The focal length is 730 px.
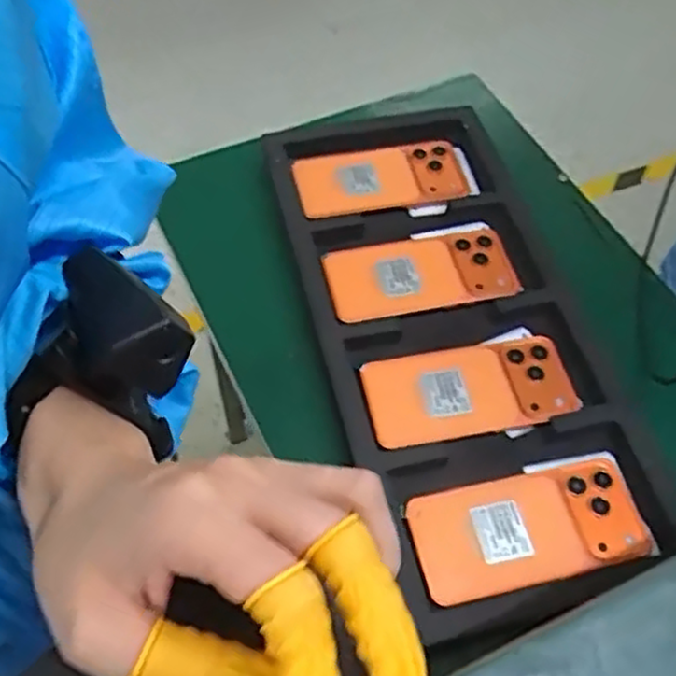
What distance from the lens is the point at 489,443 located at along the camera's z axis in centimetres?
55.5

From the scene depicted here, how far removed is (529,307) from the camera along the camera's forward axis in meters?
0.609

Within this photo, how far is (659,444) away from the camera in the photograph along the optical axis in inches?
21.46

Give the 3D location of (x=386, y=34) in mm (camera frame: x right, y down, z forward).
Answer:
(102, -643, 1547)

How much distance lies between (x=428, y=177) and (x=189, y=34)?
127.2cm

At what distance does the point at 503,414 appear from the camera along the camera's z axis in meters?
0.563

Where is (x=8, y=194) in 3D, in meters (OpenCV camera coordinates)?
(-0.099, -0.043, 0.220)

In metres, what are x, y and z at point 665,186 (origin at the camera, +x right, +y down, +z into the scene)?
(0.563, -0.261, 1.256)

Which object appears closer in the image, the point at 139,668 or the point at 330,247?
the point at 139,668

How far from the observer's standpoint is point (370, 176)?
0.691 metres

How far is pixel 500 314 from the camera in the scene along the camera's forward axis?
609mm

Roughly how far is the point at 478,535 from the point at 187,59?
5.154 ft

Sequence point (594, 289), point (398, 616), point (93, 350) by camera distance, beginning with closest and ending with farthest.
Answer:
point (398, 616) → point (93, 350) → point (594, 289)

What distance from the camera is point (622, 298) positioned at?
61.9 cm

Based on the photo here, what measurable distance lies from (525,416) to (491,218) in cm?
19.6

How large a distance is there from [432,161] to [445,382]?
0.775ft

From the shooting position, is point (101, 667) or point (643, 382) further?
point (643, 382)

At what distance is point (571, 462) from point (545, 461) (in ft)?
0.062

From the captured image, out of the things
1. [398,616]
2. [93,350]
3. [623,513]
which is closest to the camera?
[398,616]

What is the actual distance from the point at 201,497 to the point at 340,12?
158.5 cm

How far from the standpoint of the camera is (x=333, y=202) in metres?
0.681

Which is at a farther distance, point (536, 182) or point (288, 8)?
point (288, 8)

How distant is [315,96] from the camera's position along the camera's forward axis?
1713mm
